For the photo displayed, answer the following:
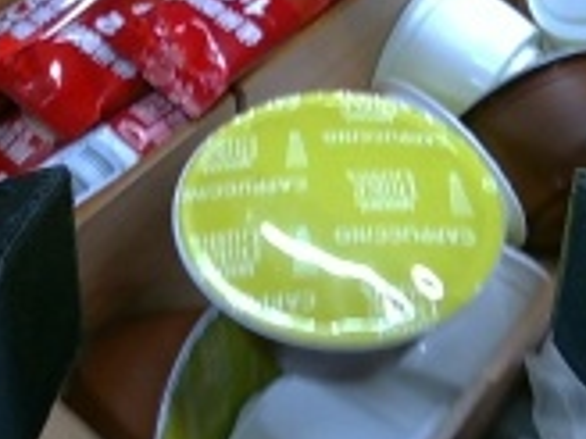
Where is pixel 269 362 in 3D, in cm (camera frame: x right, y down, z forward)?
(-0.5, 2.7, 14.9)

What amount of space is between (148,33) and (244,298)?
68 millimetres

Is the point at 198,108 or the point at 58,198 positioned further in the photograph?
the point at 198,108

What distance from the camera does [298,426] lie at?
132 millimetres

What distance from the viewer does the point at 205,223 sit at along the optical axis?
0.410 feet

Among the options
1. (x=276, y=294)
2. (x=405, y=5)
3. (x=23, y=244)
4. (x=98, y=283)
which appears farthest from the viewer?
(x=405, y=5)

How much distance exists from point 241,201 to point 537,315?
0.177 ft

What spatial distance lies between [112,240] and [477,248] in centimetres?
6.7

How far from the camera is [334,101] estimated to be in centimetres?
14.1

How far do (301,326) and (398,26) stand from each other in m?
0.108

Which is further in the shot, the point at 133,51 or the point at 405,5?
the point at 405,5

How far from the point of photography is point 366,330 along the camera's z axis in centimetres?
11.3

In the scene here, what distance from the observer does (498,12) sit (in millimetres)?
200

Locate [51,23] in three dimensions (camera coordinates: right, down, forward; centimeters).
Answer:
(-5.3, -4.3, 16.6)

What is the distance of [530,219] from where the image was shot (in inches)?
7.12

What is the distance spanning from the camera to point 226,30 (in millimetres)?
157

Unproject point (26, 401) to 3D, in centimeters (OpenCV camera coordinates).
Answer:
(-2.8, 1.9, 8.0)

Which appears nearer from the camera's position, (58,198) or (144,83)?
(58,198)

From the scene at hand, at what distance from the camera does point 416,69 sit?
0.650ft

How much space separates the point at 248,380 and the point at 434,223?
4.8cm

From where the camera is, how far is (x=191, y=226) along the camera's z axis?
0.410 ft

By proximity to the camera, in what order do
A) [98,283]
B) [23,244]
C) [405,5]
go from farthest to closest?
1. [405,5]
2. [98,283]
3. [23,244]

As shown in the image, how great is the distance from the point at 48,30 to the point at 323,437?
10.2cm
